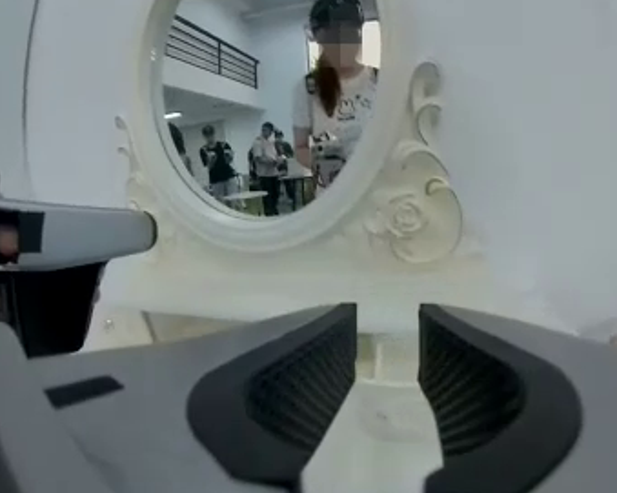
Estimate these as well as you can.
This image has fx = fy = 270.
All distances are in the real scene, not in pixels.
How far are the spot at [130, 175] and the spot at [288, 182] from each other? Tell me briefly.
Roughly 33.8 centimeters.
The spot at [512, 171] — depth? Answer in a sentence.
Its depth is about 32.4 centimeters.
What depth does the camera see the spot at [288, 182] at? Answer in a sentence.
The depth is 46.1 centimeters.
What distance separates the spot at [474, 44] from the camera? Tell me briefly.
About 27.0 centimeters from the camera.
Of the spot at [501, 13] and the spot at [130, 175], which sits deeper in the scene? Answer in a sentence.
The spot at [130, 175] is deeper.
